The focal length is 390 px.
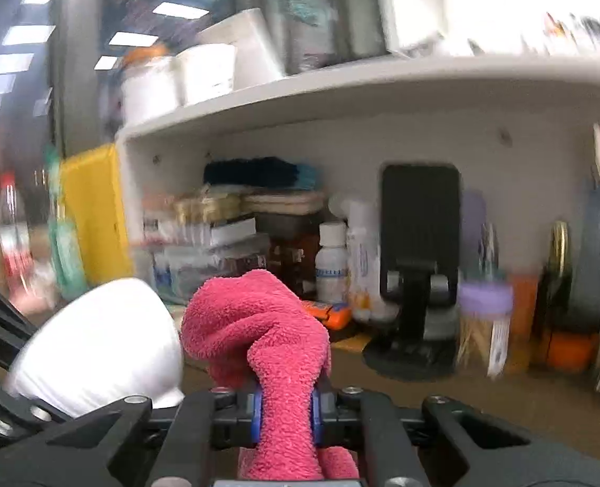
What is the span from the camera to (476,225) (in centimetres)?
37.4

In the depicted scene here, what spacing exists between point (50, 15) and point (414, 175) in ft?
3.843

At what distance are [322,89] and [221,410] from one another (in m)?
0.252

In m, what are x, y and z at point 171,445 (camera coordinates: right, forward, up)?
(-0.025, 0.065, -0.038)

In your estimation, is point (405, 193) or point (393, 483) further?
point (405, 193)

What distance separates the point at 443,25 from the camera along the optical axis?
8.853ft

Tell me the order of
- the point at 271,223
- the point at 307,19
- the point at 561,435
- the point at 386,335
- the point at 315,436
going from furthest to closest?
the point at 307,19 → the point at 271,223 → the point at 386,335 → the point at 561,435 → the point at 315,436

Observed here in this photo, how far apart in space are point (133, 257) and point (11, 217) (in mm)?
332

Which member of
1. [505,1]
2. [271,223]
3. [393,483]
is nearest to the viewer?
[393,483]

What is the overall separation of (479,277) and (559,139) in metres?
0.176

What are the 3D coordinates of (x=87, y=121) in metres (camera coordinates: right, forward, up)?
(-0.615, 0.996, 0.374)

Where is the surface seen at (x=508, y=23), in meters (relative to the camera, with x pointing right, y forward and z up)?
(1.579, 2.345, 1.711)

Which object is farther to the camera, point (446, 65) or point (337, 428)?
point (446, 65)

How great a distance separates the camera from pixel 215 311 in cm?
13.8

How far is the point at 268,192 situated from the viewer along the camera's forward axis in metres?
0.478

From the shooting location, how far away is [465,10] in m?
2.531

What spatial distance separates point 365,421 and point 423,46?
111.44 inches

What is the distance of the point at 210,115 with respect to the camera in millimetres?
374

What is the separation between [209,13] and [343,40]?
1.018 metres

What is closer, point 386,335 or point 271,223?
point 386,335

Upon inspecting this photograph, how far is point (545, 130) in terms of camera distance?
335 mm

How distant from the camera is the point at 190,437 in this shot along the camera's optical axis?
0.227 ft

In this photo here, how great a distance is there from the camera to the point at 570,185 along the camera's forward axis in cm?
32.7
